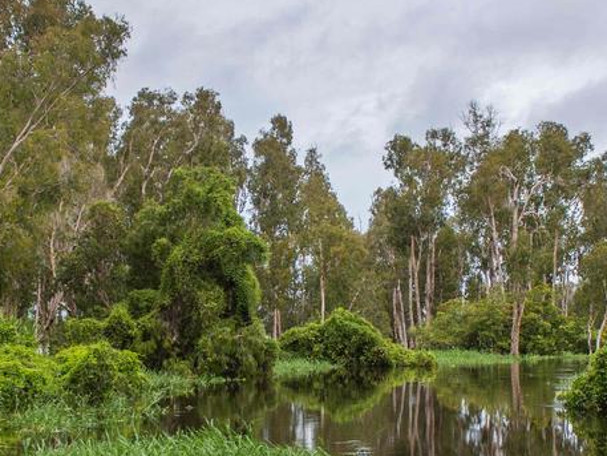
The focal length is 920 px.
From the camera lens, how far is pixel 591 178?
47.8 m

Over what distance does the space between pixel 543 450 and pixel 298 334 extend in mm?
25968

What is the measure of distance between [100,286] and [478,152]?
20305mm

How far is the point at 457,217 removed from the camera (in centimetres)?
4988

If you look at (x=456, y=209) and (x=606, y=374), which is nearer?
(x=606, y=374)

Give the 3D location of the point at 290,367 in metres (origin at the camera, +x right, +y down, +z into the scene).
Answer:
(-0.44, 5.10, 33.14)

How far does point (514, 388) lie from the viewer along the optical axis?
23503 mm

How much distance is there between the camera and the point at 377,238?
53404mm

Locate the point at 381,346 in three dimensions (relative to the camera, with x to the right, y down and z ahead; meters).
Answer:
(3.02, 4.53, 34.59)

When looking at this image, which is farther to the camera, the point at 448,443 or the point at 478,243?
the point at 478,243

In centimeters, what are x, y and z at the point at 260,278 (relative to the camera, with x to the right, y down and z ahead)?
(-213, 270, 4803)

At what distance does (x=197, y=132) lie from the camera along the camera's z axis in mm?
43200

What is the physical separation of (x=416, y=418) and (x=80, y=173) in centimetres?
2043

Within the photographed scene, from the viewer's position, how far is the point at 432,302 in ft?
167

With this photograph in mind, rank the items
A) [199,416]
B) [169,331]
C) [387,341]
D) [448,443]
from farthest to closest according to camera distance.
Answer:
[387,341] → [169,331] → [199,416] → [448,443]

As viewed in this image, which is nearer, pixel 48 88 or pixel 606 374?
pixel 606 374

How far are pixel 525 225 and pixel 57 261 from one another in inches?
840

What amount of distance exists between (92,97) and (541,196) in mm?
20821

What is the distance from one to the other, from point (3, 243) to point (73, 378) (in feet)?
44.0

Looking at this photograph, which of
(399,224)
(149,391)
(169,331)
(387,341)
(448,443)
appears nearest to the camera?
(448,443)

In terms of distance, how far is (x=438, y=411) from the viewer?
1766 centimetres

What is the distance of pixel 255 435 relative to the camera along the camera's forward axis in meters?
13.1

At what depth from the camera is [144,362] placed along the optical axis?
27.3 m
